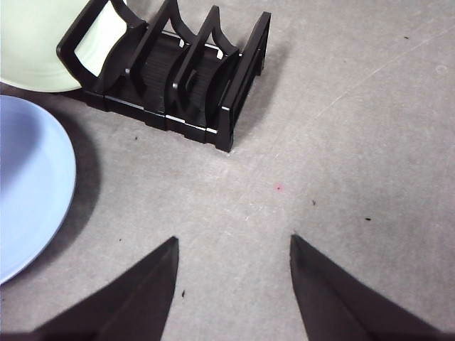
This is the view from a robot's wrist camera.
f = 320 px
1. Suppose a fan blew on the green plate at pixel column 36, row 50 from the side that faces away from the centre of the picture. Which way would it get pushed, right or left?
Right.
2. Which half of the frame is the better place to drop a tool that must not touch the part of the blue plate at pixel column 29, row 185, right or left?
Right.
